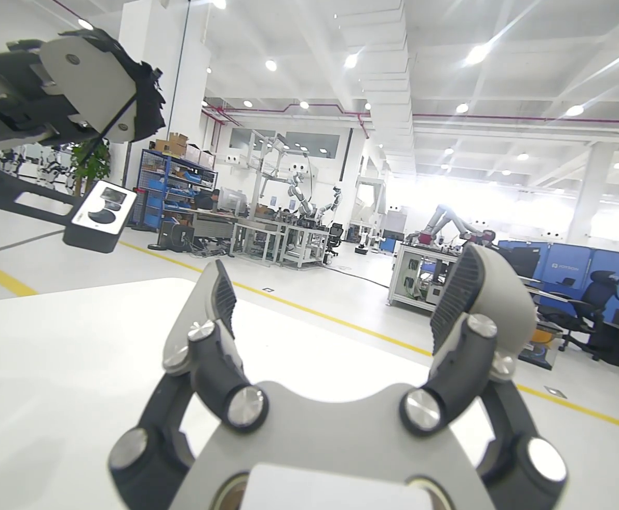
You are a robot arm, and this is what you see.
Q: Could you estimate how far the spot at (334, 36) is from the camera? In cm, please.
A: 410.9 cm.
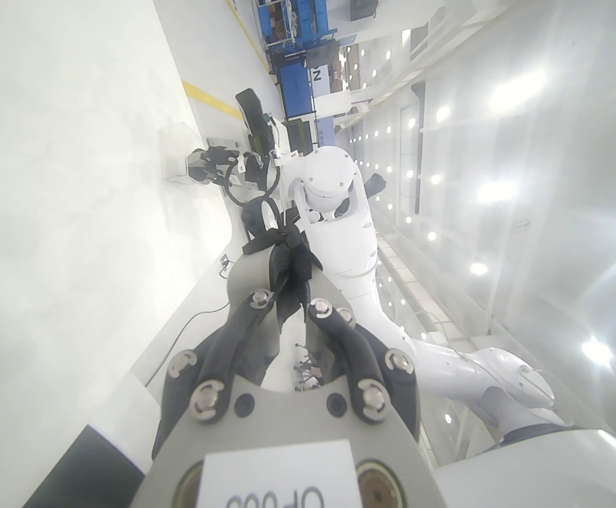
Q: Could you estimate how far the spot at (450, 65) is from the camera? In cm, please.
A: 434.9 cm.
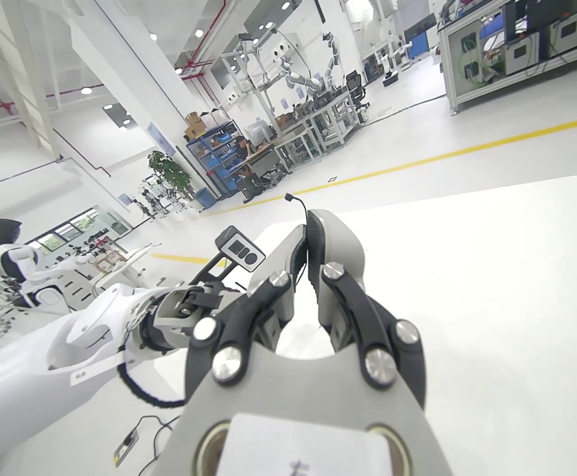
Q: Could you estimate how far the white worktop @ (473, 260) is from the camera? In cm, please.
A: 34.4 cm.
